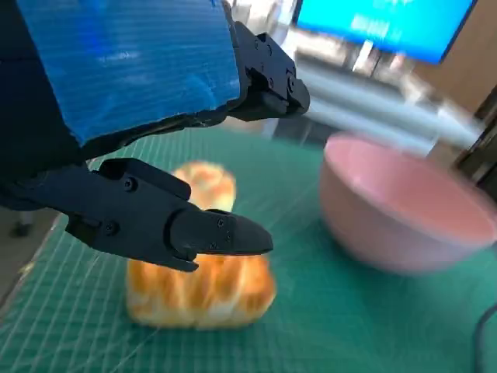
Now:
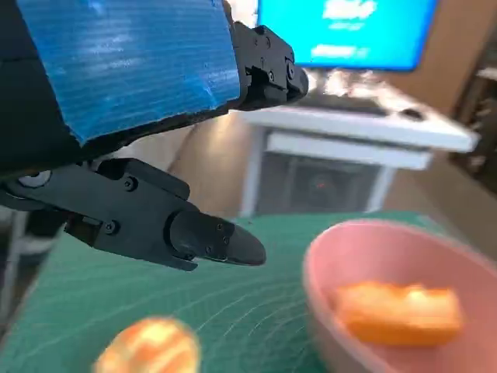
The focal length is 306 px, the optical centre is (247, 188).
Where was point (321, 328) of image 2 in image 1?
[332, 184]
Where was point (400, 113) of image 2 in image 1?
[415, 101]
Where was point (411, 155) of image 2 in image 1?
[416, 140]
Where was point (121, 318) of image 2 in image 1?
hidden
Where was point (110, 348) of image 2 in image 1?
[179, 170]
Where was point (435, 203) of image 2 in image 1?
hidden
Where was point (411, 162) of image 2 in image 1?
[414, 147]
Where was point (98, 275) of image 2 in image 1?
[155, 143]
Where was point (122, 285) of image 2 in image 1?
[174, 153]
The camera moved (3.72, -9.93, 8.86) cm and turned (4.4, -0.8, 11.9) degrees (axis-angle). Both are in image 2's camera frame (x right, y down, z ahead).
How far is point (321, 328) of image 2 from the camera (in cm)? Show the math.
Match in image 1: (332, 184)
Lens distortion: small
With the camera's turn undone = (332, 184) rotated by (-4.4, 0.8, -11.9) degrees = (336, 189)
Shift in y = 189 - 328 = -139 px
Pixels from centre = 189 - 188 = 1 px
Depth = (focal length * move down - pixels from centre * move ahead) / shift = (306 * (-9.93) - 1 * 8.86) / (-139) = (-3038.58 - 8.86) / (-139) = -3047.44 / (-139) = 21.9 cm
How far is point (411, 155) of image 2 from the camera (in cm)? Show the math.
Match in image 1: (416, 140)
Lens distortion: small
With the camera's turn undone = (416, 140) rotated by (-4.4, 0.8, -11.9) degrees = (408, 129)
Shift in y = 129 - 155 = -26 px
Pixels from centre = 129 - 188 = -59 px
Depth = (focal length * move down - pixels from centre * move ahead) / shift = (306 * (-9.93) - (-59) * 8.86) / (-26) = (-3038.58 - (-522.74)) / (-26) = -2515.84 / (-26) = 96.8 cm
